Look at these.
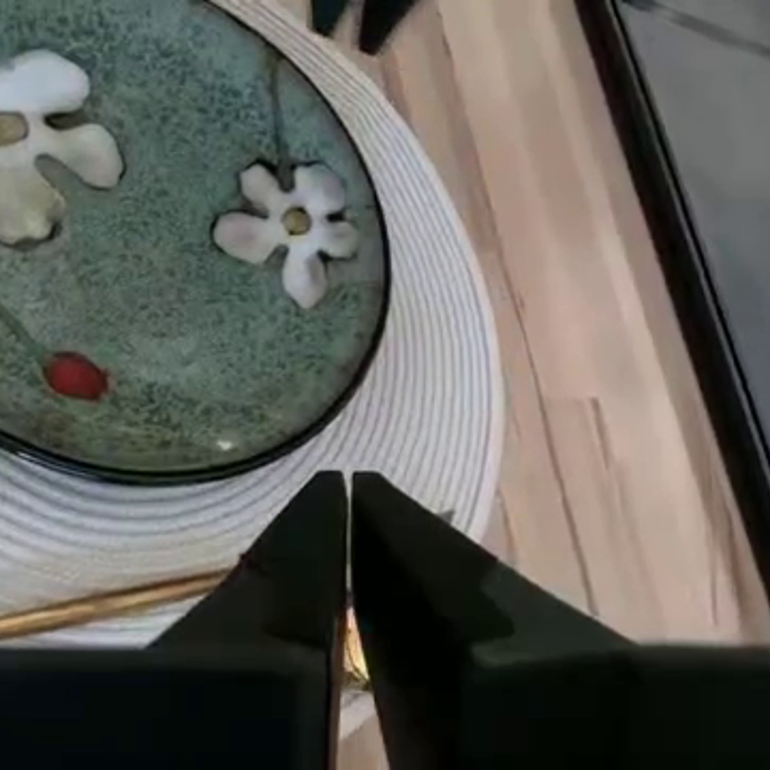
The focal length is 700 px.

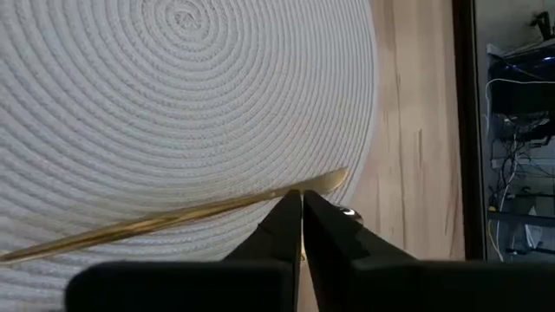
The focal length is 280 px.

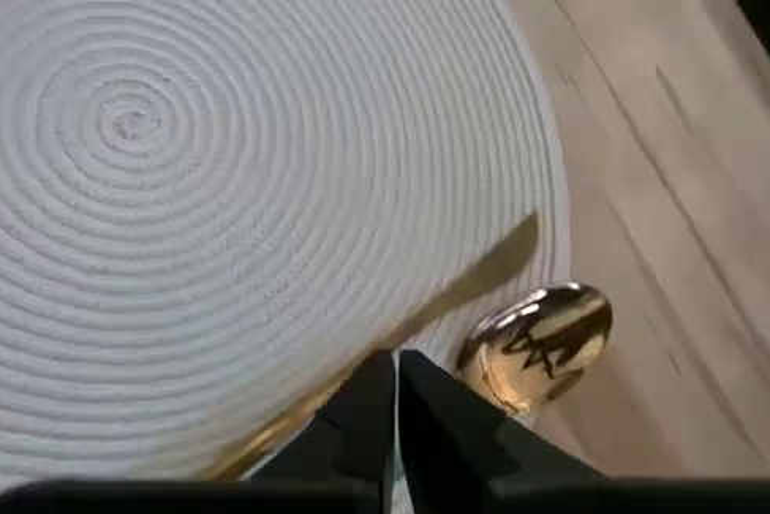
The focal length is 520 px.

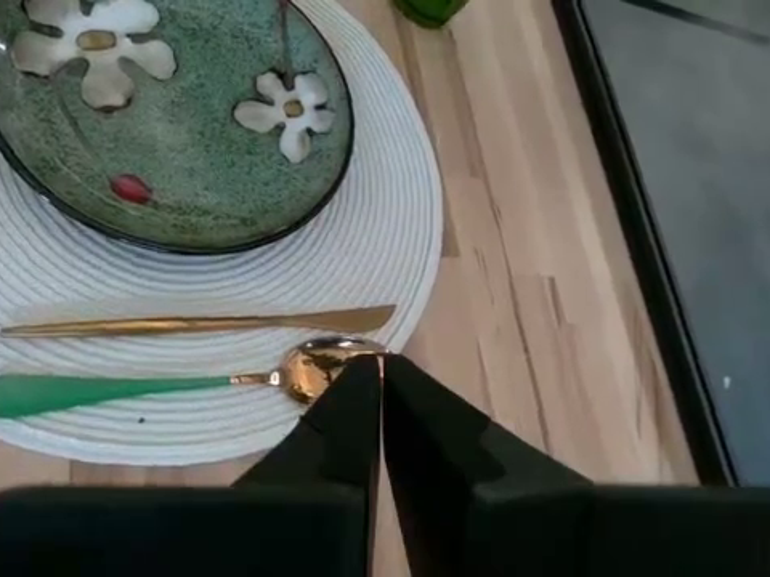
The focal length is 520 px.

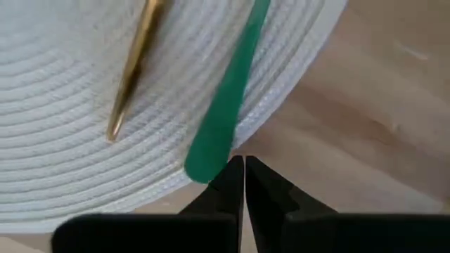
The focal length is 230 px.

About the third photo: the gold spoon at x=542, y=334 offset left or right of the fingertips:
Right by 0.062 metres.
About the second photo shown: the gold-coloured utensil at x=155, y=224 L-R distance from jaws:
Left by 0.077 metres.
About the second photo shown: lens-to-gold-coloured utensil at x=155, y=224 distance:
0.154 metres.
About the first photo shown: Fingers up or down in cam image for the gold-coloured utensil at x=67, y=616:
Down.
